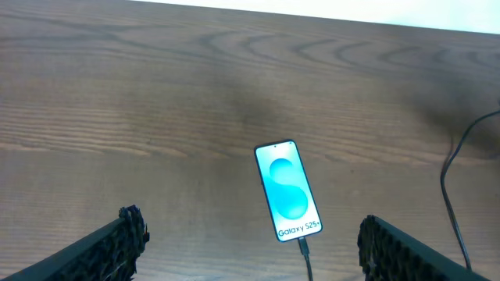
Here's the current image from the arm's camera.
From the viewpoint of this photo, the phone is 40.3 cm away.
The real width of the phone is roughly 7.4 cm.
Taking its longest dimension, the phone measures about 16.0 cm.
